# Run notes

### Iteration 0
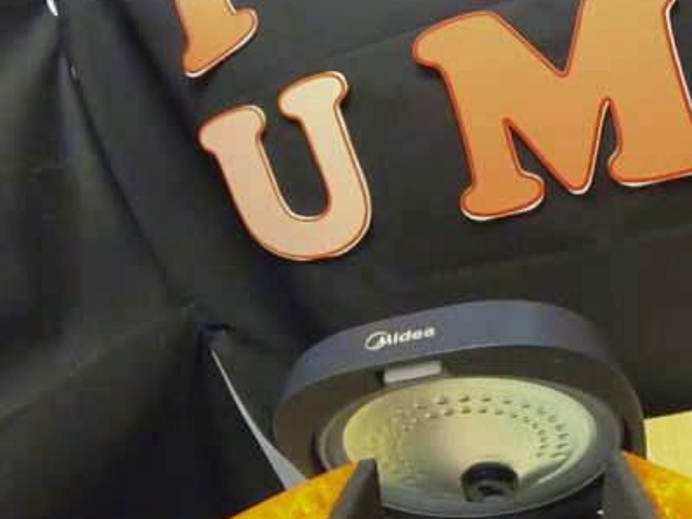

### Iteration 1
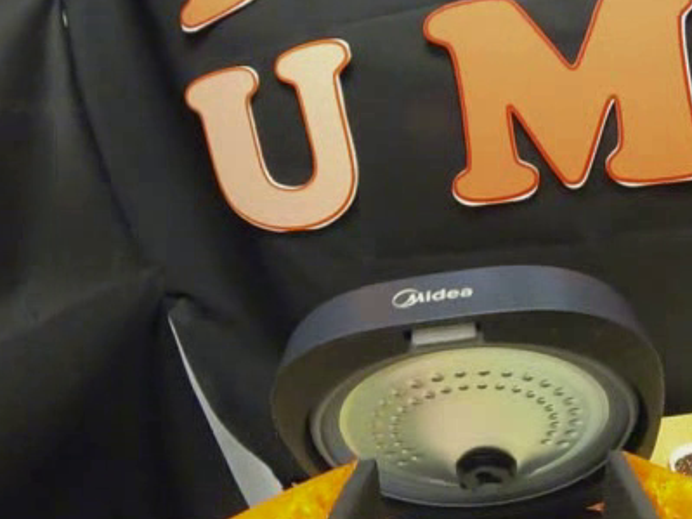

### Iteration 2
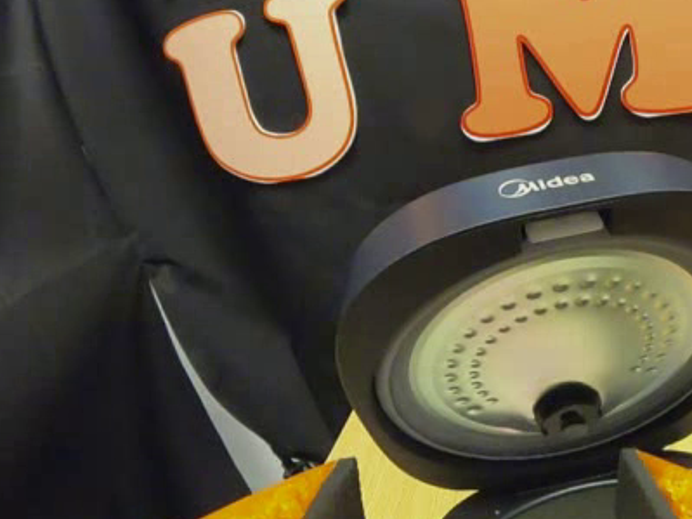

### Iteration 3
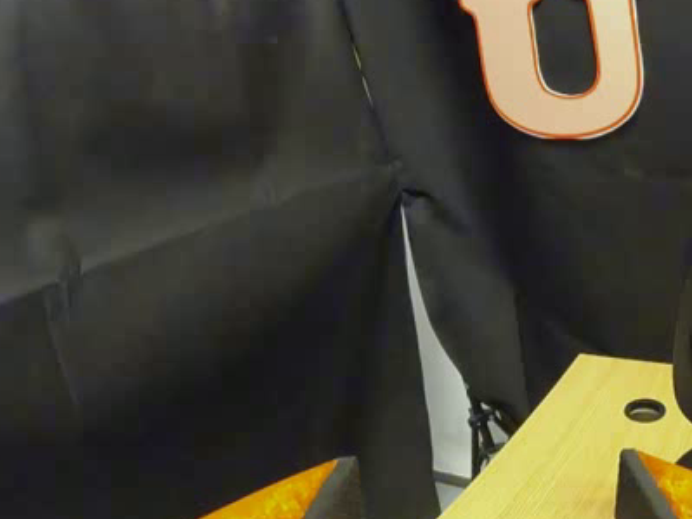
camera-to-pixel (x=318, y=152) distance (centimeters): 91.8
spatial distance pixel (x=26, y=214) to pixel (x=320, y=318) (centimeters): 51.8
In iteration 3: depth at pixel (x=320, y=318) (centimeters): 91.7
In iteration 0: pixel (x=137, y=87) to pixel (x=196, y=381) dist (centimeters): 66.5
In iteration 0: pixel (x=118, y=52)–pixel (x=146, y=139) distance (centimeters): 22.0
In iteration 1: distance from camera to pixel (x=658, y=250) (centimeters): 63.5
